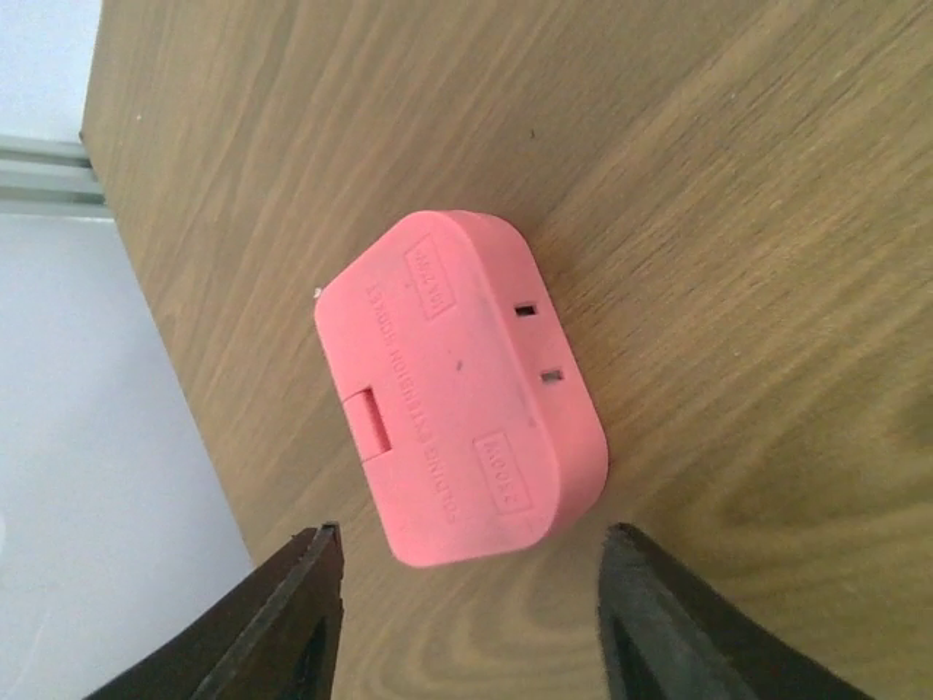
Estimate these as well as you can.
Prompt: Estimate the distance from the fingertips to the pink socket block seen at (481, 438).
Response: 21 mm.

